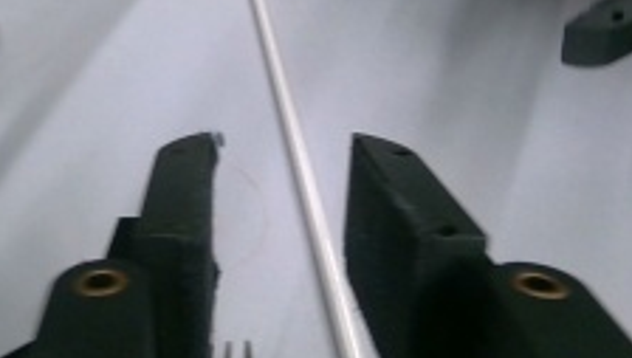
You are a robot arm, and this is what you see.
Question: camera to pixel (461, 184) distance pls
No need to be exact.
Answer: Approximately 23 centimetres

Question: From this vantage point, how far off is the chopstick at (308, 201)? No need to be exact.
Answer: Approximately 21 centimetres

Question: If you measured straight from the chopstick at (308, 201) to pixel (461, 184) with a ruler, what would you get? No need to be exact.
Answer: Approximately 6 centimetres

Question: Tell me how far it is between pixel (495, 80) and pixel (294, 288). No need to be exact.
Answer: Approximately 12 centimetres

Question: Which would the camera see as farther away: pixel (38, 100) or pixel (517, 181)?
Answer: Pixel (517, 181)

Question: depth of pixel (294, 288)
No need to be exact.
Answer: Approximately 20 centimetres

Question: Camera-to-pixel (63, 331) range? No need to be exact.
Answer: Approximately 6 centimetres

